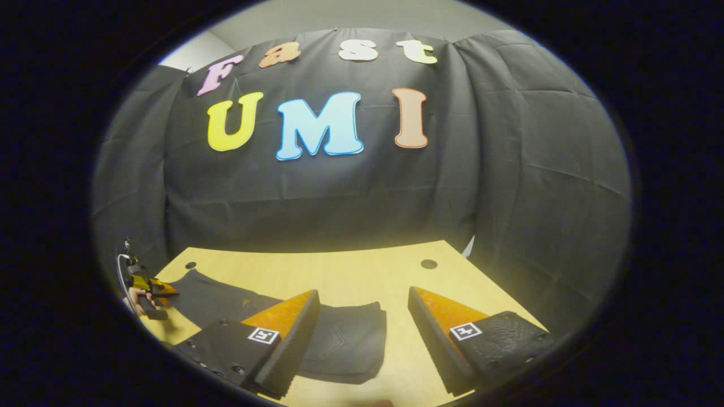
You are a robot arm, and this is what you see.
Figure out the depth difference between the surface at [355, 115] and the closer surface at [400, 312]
By about 266 mm.
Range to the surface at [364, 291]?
Roughly 448 mm.
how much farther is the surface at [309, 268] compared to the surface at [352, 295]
Something like 134 mm.
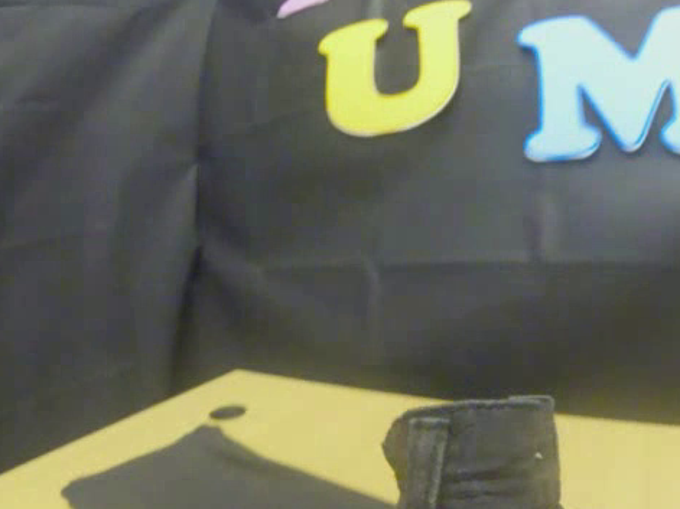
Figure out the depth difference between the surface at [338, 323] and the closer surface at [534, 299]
By about 266 mm.
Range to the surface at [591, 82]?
Roughly 633 mm.
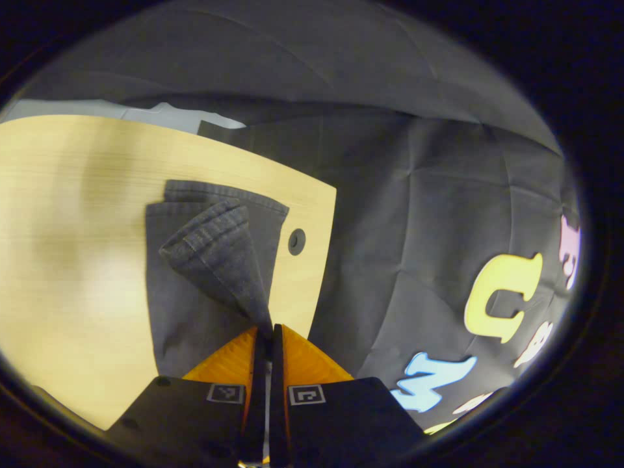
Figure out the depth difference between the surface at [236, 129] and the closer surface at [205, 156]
By about 977 mm.
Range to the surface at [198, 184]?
Roughly 225 mm.
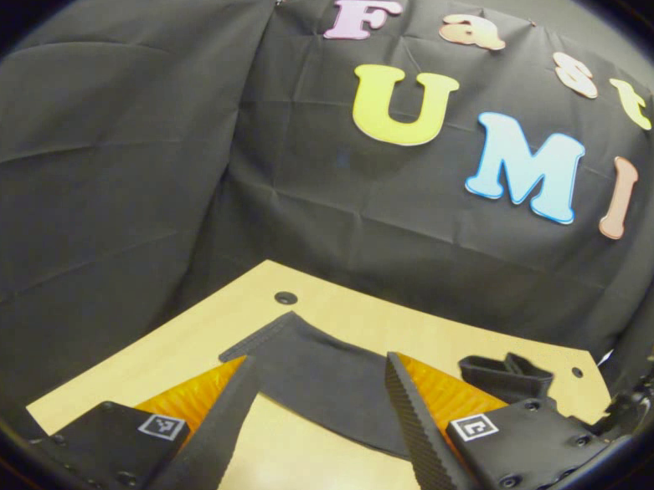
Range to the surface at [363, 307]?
Roughly 702 mm.
